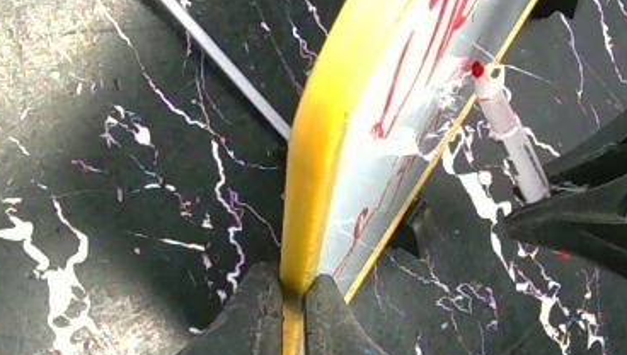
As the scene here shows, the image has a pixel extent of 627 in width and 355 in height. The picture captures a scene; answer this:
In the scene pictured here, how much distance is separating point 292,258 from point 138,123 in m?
0.172

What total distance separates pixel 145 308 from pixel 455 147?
16.2 centimetres

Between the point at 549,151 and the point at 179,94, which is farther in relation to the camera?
the point at 549,151

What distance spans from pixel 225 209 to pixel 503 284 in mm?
152

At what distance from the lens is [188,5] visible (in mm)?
288

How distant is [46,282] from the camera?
260 mm

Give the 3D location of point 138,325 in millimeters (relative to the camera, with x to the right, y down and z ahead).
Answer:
(-66, 55, 275)

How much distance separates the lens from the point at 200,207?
0.947 feet

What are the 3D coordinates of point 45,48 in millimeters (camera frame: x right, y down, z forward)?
(-96, -46, 261)

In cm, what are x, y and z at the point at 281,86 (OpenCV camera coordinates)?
(-1.3, -3.8, 30.6)

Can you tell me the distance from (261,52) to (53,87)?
0.084 metres

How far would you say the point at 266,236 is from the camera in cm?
30.2

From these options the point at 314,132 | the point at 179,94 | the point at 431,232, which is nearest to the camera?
the point at 314,132

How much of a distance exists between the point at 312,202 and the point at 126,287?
190mm

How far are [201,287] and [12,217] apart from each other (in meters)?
0.075

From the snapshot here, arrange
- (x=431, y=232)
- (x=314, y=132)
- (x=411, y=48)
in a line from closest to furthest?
(x=314, y=132) → (x=411, y=48) → (x=431, y=232)

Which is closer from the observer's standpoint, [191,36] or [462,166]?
[191,36]

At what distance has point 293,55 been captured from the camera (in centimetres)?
31.0

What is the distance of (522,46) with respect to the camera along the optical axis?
14.63 inches

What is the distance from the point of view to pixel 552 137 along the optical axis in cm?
38.1

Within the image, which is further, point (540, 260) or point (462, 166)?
point (540, 260)

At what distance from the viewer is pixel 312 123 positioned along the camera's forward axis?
8.6 cm

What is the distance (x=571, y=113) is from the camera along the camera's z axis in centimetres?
38.8
